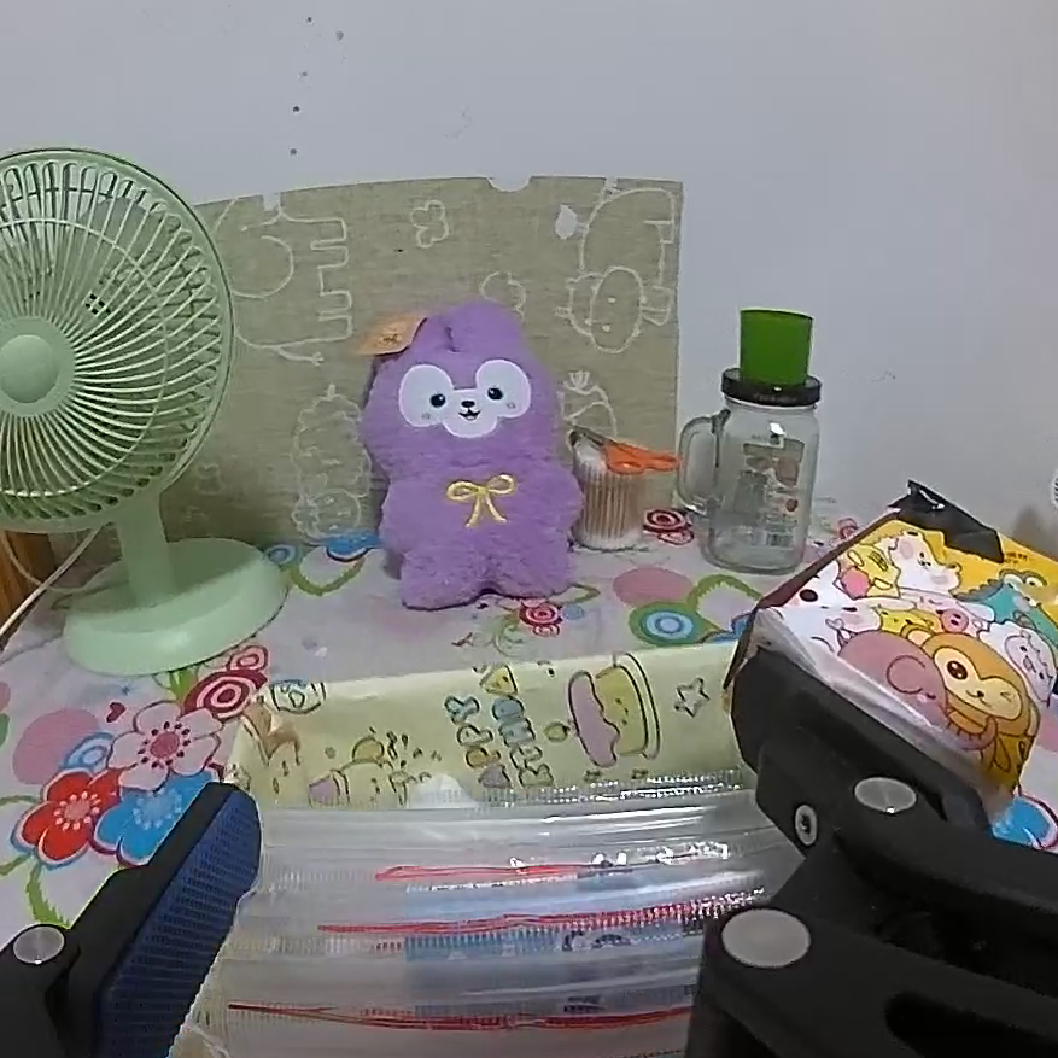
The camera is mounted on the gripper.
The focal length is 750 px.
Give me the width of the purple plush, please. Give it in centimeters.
12.0 cm.
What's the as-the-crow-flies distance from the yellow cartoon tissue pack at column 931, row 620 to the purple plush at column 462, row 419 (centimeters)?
40.9 cm.
